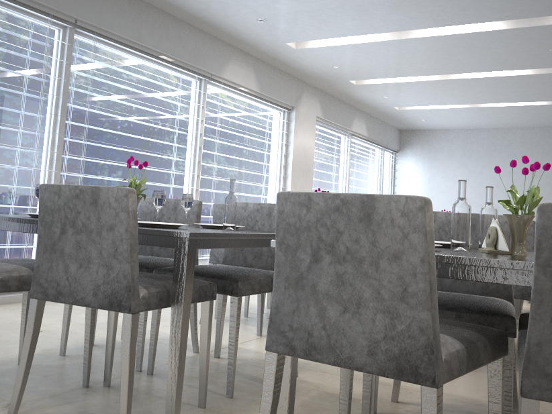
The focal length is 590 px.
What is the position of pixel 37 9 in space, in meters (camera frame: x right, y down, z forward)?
(-1.74, -1.44, 4.22)

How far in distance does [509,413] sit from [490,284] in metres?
0.54

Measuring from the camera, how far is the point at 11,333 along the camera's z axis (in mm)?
3208

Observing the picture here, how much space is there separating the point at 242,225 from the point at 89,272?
1.08 m

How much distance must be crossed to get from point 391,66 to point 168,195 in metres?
2.97

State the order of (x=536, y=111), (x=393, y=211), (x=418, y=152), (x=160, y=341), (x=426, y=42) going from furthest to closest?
(x=418, y=152) → (x=536, y=111) → (x=426, y=42) → (x=160, y=341) → (x=393, y=211)

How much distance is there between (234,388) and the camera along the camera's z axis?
96.8 inches

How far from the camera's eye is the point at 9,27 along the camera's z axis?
4.14 metres

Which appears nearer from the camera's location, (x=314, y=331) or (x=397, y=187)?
(x=314, y=331)

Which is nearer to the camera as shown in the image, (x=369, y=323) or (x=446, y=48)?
(x=369, y=323)

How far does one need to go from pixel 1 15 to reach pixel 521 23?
13.9 ft

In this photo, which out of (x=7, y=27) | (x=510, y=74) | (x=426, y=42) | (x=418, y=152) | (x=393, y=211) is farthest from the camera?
(x=418, y=152)

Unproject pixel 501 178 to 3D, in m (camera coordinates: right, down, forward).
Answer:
(3.94, -0.51, 10.34)

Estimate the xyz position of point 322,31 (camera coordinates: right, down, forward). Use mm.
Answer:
(444, -1688, 5606)

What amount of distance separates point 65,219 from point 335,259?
3.28ft

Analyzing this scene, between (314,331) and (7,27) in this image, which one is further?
(7,27)

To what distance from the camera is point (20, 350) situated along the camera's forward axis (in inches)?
102

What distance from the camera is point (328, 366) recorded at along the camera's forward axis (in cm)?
293

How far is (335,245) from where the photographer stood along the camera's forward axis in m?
1.33

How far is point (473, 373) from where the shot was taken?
2.97m

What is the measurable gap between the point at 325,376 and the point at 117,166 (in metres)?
3.08

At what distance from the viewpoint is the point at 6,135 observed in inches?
165

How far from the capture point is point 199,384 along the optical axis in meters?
2.20
